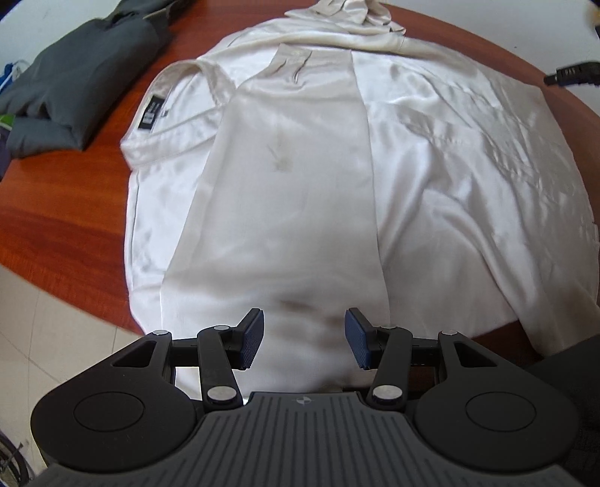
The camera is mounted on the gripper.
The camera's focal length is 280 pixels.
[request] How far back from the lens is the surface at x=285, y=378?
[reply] 19.4 centimetres
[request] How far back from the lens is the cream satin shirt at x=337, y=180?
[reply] 25.7 centimetres
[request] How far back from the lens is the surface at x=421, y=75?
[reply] 32.3 centimetres
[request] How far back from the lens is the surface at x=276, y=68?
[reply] 30.8 centimetres
